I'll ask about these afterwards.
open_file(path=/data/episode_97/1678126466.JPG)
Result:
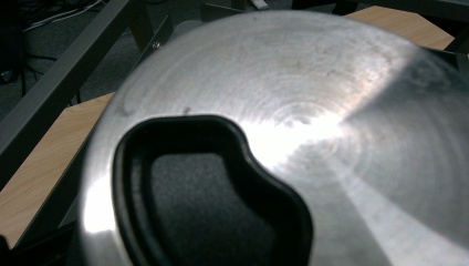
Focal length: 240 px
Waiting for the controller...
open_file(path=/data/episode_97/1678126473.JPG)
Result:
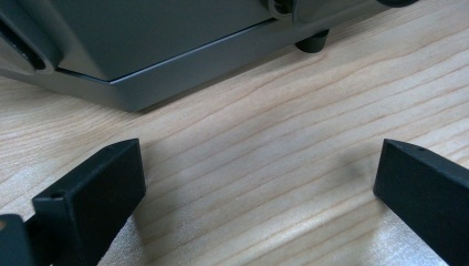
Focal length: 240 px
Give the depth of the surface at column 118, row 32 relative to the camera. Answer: That's 0.10 m.
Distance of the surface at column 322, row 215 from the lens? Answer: Maybe 0.12 m.
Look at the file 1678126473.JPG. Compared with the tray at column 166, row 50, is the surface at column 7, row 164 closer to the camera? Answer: no
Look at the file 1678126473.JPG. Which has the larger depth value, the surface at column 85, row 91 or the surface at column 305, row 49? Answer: The more distant is the surface at column 305, row 49.
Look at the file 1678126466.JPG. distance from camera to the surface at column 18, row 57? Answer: It's roughly 1.45 m from the lens.
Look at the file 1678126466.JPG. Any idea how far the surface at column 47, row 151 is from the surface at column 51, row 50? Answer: Best guess: 1.56 m.
